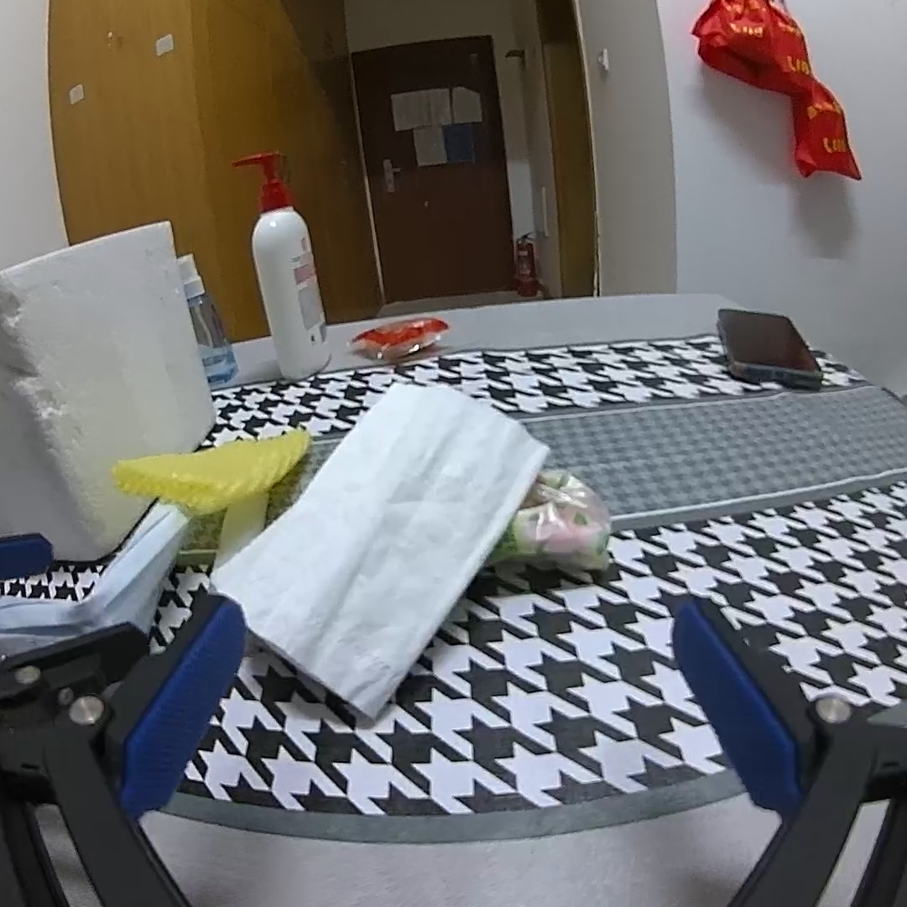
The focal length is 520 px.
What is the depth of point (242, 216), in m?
1.45
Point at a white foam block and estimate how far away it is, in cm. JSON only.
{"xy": [58, 371], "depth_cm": 19.5}
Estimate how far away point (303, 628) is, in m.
0.14
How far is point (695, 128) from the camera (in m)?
1.03
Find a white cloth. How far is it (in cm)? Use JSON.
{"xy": [346, 586], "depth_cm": 15.1}
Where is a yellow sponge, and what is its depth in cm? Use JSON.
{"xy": [211, 481], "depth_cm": 22.2}
